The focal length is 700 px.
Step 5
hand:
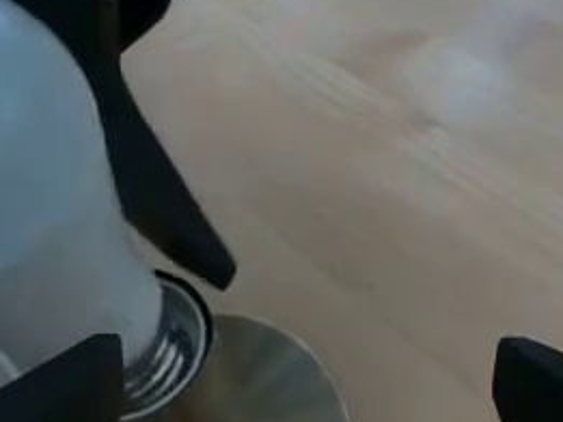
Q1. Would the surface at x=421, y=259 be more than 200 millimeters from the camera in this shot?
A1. yes

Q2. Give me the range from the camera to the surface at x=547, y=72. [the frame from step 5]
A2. ~314 millimeters

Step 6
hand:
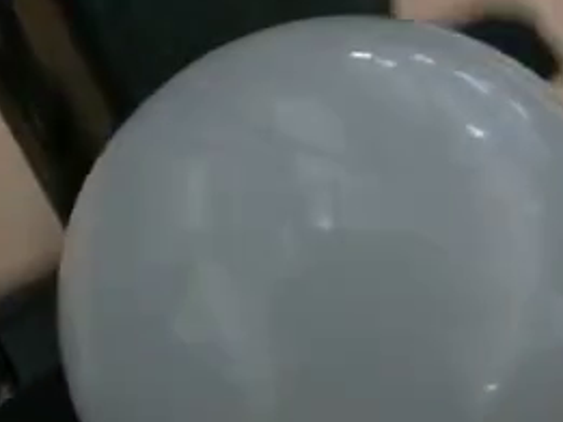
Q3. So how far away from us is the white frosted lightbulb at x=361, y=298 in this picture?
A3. ~64 millimeters

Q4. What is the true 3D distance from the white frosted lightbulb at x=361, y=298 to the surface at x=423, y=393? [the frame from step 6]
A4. ~10 millimeters

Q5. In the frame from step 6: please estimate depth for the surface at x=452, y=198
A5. ~66 millimeters

